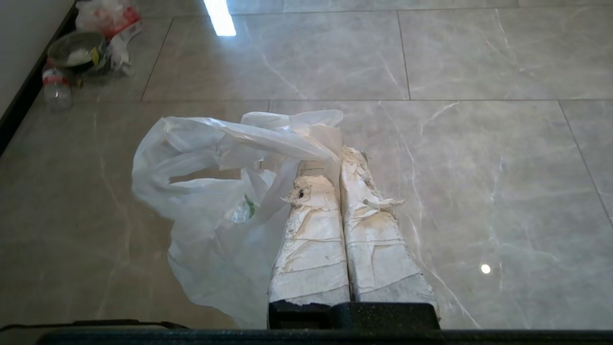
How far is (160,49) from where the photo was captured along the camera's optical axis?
106.4 cm

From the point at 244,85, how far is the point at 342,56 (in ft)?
1.071

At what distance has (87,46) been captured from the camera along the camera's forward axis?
0.988 metres

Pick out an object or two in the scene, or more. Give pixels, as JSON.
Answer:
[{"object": "trash bag", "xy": [211, 201]}]

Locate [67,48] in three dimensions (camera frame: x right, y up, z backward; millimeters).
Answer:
(-765, 404, -977)

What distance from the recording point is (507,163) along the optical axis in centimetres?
77.7

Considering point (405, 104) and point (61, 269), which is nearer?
point (61, 269)

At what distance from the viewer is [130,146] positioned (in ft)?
2.860

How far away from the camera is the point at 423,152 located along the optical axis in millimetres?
808

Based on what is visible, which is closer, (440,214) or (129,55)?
(440,214)

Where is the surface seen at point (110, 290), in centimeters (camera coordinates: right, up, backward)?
(-44.3, -26.0, -69.0)

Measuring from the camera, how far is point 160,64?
3.371 ft

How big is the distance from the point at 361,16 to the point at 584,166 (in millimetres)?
800

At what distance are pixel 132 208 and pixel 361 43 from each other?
0.844m

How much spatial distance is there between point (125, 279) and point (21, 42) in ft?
2.801

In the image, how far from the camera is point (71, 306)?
679 millimetres

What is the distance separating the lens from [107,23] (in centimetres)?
103.0

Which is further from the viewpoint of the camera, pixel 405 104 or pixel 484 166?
pixel 405 104
